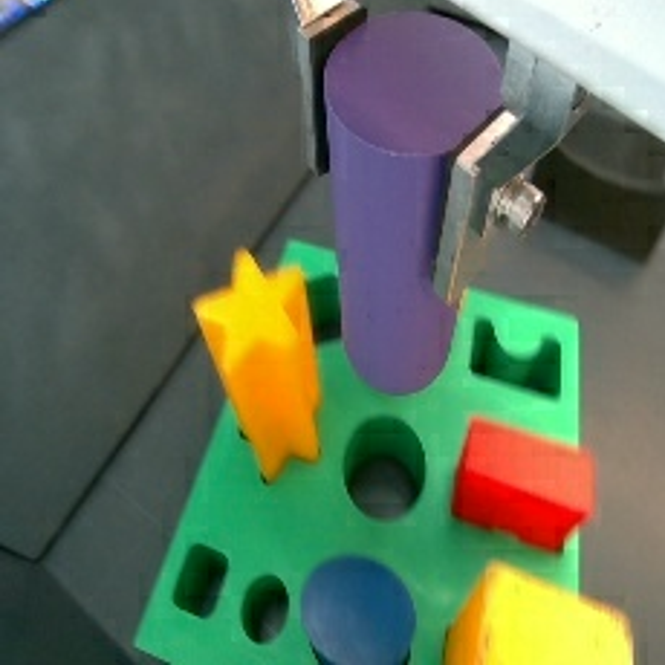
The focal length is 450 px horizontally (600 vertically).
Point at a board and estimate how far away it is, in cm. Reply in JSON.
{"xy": [238, 518], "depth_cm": 26.9}
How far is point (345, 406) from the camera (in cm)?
30.3
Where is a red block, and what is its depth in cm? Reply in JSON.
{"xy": [524, 481], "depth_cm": 22.6}
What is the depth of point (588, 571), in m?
0.299
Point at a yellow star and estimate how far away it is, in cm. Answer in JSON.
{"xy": [258, 359], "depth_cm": 21.7}
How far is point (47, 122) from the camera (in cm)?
32.6
